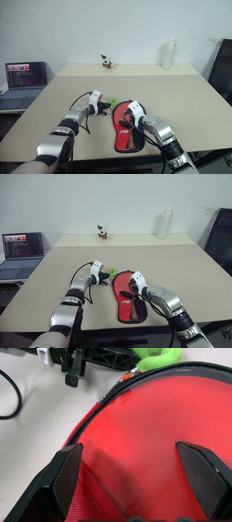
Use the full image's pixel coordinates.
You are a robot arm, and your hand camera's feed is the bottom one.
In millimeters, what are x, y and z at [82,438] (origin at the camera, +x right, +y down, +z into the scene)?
(-29, 3, 123)

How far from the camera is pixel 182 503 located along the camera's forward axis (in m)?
0.086

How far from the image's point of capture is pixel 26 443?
0.163 meters

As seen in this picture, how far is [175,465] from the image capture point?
99 millimetres

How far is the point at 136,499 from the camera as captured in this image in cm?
9.2

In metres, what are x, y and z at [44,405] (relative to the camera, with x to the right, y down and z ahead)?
(-0.096, -0.040, 0.191)

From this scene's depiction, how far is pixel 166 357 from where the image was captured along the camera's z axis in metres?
0.161

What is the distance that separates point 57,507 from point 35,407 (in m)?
0.168

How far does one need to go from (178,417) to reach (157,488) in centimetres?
5.7

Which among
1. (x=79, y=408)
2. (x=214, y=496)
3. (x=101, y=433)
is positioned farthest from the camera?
(x=79, y=408)

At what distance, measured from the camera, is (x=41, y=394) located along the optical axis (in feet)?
0.664

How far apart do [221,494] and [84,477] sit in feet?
0.265

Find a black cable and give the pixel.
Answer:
(20, 401)

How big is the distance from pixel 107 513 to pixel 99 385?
0.153 metres

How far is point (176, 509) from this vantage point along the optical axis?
8.6 cm

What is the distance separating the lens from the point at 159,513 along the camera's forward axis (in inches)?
3.42

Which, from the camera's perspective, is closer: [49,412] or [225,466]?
[225,466]
